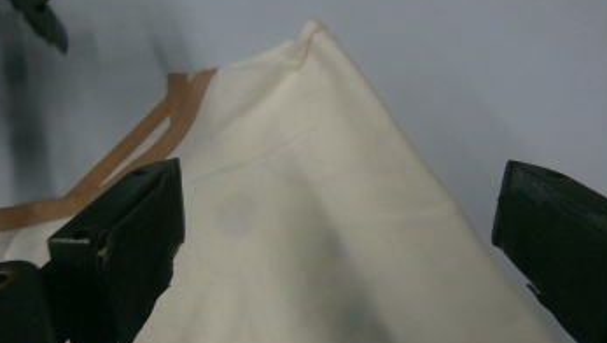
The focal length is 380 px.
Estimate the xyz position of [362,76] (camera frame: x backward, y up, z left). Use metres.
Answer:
(-0.221, 0.056, -0.035)

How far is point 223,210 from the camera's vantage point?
7.47 inches

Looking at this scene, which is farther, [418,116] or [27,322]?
[418,116]

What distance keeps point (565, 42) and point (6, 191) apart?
32.8 cm

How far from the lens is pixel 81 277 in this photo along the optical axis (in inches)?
2.47

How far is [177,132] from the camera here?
0.212m

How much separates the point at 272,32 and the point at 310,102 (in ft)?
0.205

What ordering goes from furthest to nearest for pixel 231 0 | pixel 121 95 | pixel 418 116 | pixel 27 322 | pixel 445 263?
pixel 231 0 → pixel 121 95 → pixel 418 116 → pixel 445 263 → pixel 27 322

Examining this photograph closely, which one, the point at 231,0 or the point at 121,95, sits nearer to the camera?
the point at 121,95

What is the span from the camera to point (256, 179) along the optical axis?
0.644 ft

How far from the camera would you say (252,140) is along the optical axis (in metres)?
0.207

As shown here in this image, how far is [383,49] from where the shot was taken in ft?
0.751

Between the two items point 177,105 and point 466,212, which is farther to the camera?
point 177,105

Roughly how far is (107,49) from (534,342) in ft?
0.933

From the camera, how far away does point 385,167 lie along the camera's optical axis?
0.194 meters

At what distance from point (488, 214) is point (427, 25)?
0.410 ft

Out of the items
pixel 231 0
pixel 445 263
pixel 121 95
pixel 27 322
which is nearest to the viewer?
pixel 27 322

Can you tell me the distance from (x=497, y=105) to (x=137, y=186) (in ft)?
0.629

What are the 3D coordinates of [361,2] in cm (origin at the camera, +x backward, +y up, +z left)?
(-24.9, 11.2, -3.8)

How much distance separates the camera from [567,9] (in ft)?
0.759

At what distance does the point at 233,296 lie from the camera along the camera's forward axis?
171 millimetres

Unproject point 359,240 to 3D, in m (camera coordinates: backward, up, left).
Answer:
(-0.178, -0.032, -0.026)

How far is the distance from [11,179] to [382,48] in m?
0.226
